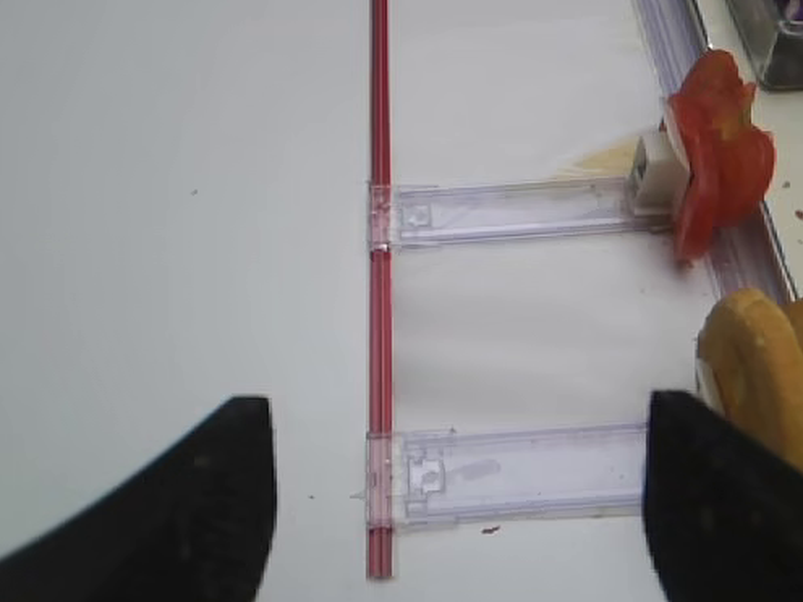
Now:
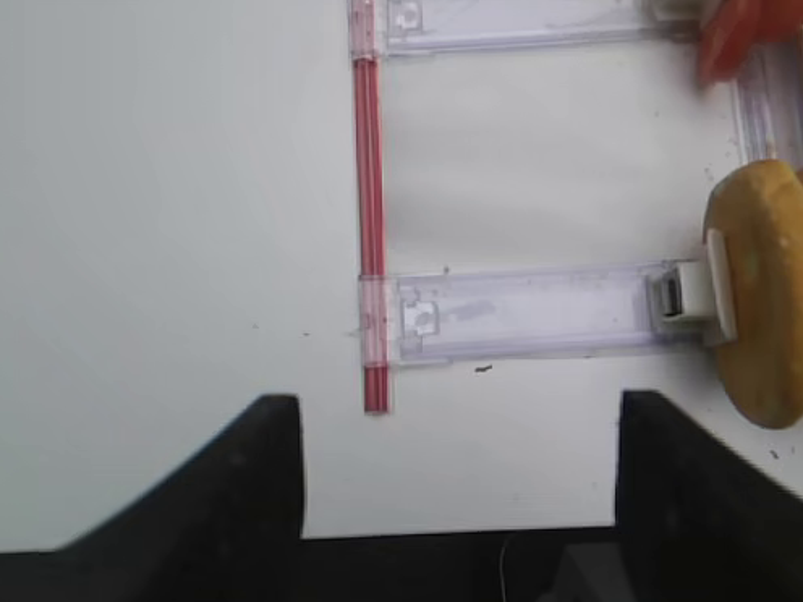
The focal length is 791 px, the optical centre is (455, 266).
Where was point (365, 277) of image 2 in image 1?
[372, 436]
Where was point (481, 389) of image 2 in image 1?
[488, 550]
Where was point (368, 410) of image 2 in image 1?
[371, 575]
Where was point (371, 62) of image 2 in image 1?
[386, 252]
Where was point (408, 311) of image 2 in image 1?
[415, 469]
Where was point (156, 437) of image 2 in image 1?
out of view
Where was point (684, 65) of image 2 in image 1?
[663, 251]
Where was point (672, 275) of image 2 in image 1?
hidden
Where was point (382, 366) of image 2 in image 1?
[387, 527]
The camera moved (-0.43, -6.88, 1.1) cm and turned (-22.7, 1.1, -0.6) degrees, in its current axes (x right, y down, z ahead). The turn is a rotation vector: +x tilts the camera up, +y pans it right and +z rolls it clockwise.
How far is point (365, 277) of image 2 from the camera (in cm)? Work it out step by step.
In image 1: (372, 436)
Lens distortion: small
Without the rotation = (372, 436) rotated by (22.7, -1.1, 0.6) degrees = (357, 117)
Shift in y = 117 - 277 = -160 px
Pixels from centre = 117 - 266 = -149 px
Depth = (focal length * move down - pixels from centre * move ahead) / shift = (791 * (-6.88) - (-149) * 1.1) / (-160) = (-5442.08 - (-163.9)) / (-160) = -5278.18 / (-160) = 33.0 cm
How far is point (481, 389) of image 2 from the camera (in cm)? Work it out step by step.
In image 1: (488, 550)
Lens distortion: small
Without the rotation = (488, 550) rotated by (22.7, -1.1, 0.6) degrees = (470, 225)
Shift in y = 225 - 389 = -164 px
Pixels from centre = 225 - 266 = -41 px
Depth = (focal length * move down - pixels from centre * move ahead) / shift = (791 * (-6.88) - (-41) * 1.1) / (-164) = (-5442.08 - (-45.1)) / (-164) = -5396.98 / (-164) = 32.9 cm
